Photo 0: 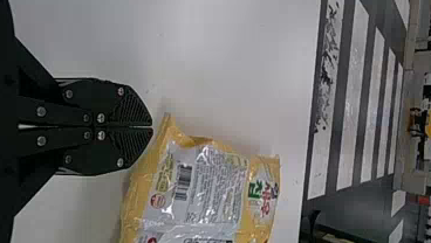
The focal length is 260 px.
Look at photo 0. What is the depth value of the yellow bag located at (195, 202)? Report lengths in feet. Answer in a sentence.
Along the camera's viewing axis, the yellow bag located at (195, 202) is 0.8 feet out.
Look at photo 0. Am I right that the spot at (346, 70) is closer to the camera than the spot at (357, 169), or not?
Yep
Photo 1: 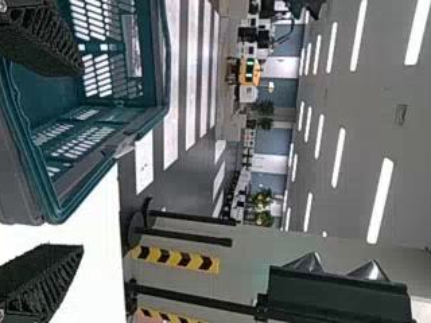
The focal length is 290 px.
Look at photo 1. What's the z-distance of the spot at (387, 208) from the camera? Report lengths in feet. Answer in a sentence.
The image puts the spot at (387, 208) at a depth of 12.6 feet.
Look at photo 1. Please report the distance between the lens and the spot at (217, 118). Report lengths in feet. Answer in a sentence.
The range from the camera to the spot at (217, 118) is 21.6 feet.
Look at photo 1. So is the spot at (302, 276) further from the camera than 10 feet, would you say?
Nope
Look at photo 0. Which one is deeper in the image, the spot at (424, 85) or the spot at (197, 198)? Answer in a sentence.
Of the spot at (197, 198) and the spot at (424, 85), the more distant from the viewpoint is the spot at (424, 85).
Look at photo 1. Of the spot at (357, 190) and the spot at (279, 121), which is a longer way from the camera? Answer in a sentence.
Ranking the spot at (357, 190) and the spot at (279, 121) by depth, the farther comes out as the spot at (279, 121).
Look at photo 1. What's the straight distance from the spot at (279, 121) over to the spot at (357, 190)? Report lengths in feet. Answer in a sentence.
A straight line from the spot at (279, 121) to the spot at (357, 190) would be 28.5 feet long.
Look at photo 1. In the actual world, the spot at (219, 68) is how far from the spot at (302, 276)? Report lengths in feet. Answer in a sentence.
The spot at (219, 68) and the spot at (302, 276) sit about 16.9 feet from each other.
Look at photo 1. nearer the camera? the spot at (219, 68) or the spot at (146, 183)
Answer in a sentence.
Looking at the spot at (219, 68) and the spot at (146, 183), what sits nearer the lens is the spot at (146, 183).
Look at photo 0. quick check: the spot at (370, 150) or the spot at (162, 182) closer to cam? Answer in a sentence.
In the depth comparison of the spot at (370, 150) and the spot at (162, 182), the closer one is the spot at (162, 182).
